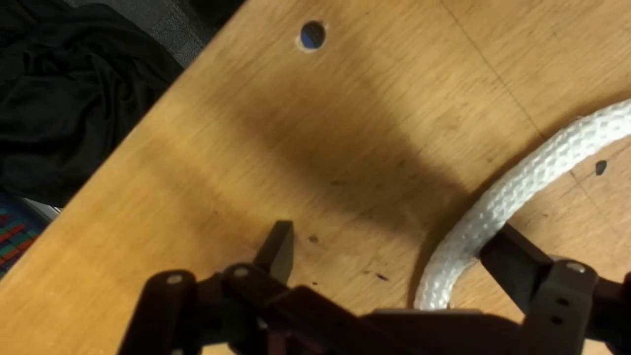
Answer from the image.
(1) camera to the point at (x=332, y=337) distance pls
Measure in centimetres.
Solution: 7.9 cm
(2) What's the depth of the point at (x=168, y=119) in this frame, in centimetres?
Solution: 13.8 cm
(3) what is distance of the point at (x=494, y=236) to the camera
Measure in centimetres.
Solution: 15.0 cm
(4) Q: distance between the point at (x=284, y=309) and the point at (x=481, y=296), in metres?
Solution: 0.123 m
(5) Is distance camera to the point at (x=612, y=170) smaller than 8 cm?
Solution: no
